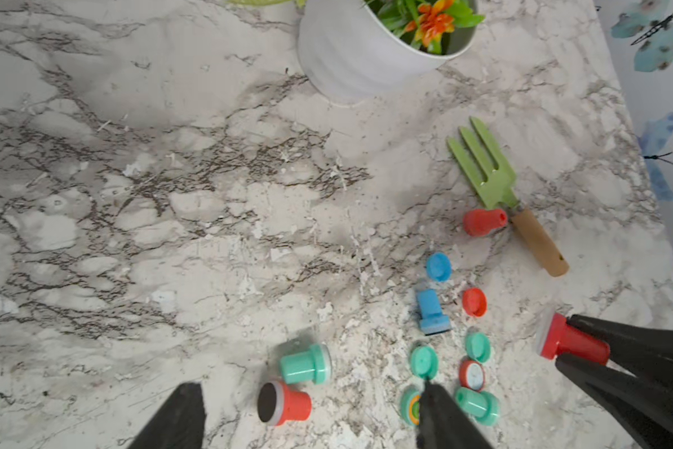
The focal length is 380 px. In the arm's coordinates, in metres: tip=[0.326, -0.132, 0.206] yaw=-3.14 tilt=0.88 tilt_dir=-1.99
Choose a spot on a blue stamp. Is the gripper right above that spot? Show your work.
Blue stamp: pixel (428, 311)
Spot straight below the gripper: (181, 345)
Offset right in the picture ≈ 0.210 m
Offset up in the picture ≈ 0.021 m
Picture right, in the arm's axes = (cos(yaw), sin(yaw)) = (cos(-3.14), sin(-3.14)) = (-1.000, -0.002)
Picture up, in the arm's axes = (-sin(yaw), cos(yaw)) = (0.002, -1.000)
Move = offset right × picture right + offset up × picture up = 0.210 × (-1.000, -0.002) + 0.021 × (0.002, -1.000) = (-0.210, -0.021) m
Target = tip + move = (0.326, -0.132) + (-0.210, -0.021) = (0.116, -0.153) m
Length of the move = √((-0.210)² + (-0.021)²) = 0.211 m
Lined up (within 0.02 m)? 0.211 ≥ 0.02, so no
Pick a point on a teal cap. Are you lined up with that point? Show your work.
Teal cap: pixel (423, 359)
Spot straight below the gripper: (181, 345)
Offset right in the picture ≈ 0.212 m
Offset up in the picture ≈ -0.017 m
Picture right, in the arm's axes = (cos(yaw), sin(yaw)) = (cos(-3.14), sin(-3.14)) = (-1.000, -0.002)
Picture up, in the arm's axes = (-sin(yaw), cos(yaw)) = (0.002, -1.000)
Move = offset right × picture right + offset up × picture up = 0.212 × (-1.000, -0.002) + (-0.017) × (0.002, -1.000) = (-0.212, 0.017) m
Target = tip + move = (0.326, -0.132) + (-0.212, 0.017) = (0.114, -0.115) m
Length of the move = √((-0.212)² + 0.017²) = 0.213 m
Lined up (within 0.02 m)? 0.213 ≥ 0.02, so no
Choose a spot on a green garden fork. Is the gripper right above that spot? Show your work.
Green garden fork: pixel (486, 173)
Spot straight below the gripper: (181, 345)
Offset right in the picture ≈ 0.318 m
Offset up in the picture ≈ 0.161 m
Picture right, in the arm's axes = (cos(yaw), sin(yaw)) = (cos(-3.14), sin(-3.14)) = (-1.000, -0.002)
Picture up, in the arm's axes = (-sin(yaw), cos(yaw)) = (0.002, -1.000)
Move = offset right × picture right + offset up × picture up = 0.318 × (-1.000, -0.002) + 0.161 × (0.002, -1.000) = (-0.318, -0.162) m
Target = tip + move = (0.326, -0.132) + (-0.318, -0.162) = (0.008, -0.294) m
Length of the move = √((-0.318)² + (-0.162)²) = 0.357 m
Lined up (within 0.02 m)? 0.357 ≥ 0.02, so no
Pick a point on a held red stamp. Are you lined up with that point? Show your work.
Held red stamp: pixel (572, 344)
Spot straight below the gripper: (181, 345)
Offset right in the picture ≈ 0.178 m
Offset up in the picture ≈ 0.004 m
Picture right, in the arm's axes = (cos(yaw), sin(yaw)) = (cos(-3.14), sin(-3.14)) = (-1.000, -0.002)
Picture up, in the arm's axes = (-sin(yaw), cos(yaw)) = (0.002, -1.000)
Move = offset right × picture right + offset up × picture up = 0.178 × (-1.000, -0.002) + 0.004 × (0.002, -1.000) = (-0.178, -0.004) m
Target = tip + move = (0.326, -0.132) + (-0.178, -0.004) = (0.148, -0.136) m
Length of the move = √((-0.178)² + (-0.004)²) = 0.178 m
Lined up (within 0.02 m)? 0.178 ≥ 0.02, so no
